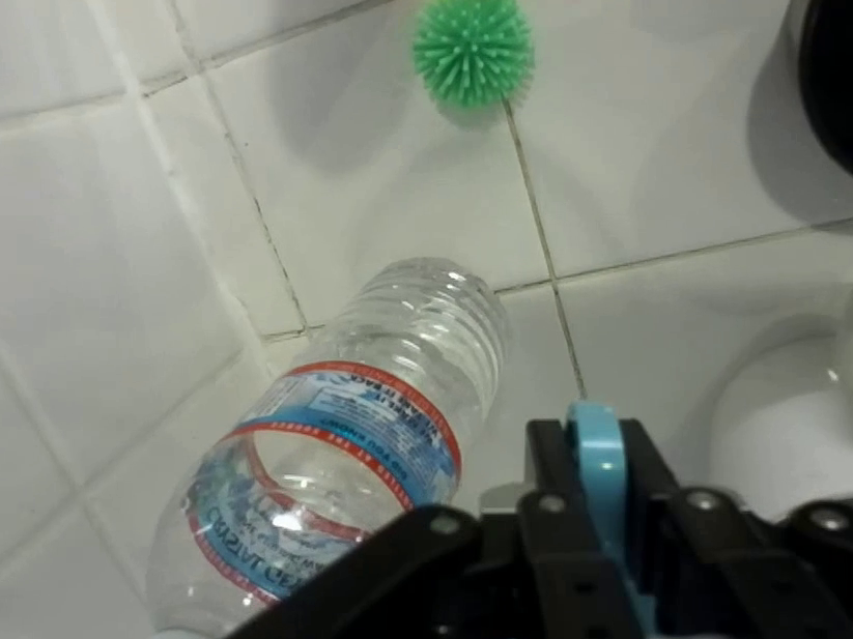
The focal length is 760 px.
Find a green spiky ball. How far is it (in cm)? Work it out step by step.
Location: (473, 53)
Opposite edges: (413, 53), (533, 53)
Size in the image = 533 - 413 = 120 px
Actual size: about 3.8 cm
Depth = focal length * actual size / size in the image = 760 * 3.8 / 120 = 24.1 cm
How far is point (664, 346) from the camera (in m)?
0.29
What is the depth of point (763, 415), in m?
0.26
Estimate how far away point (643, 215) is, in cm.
27.4
